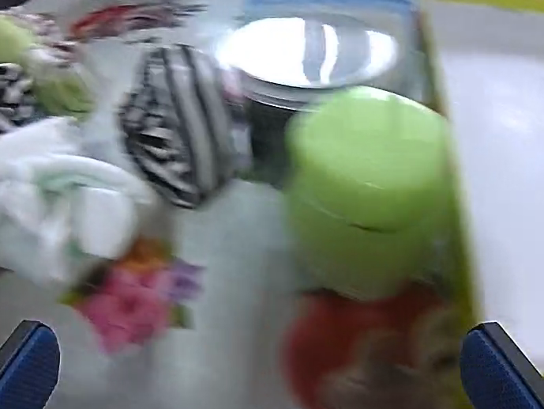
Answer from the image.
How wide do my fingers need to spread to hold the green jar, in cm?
5.5
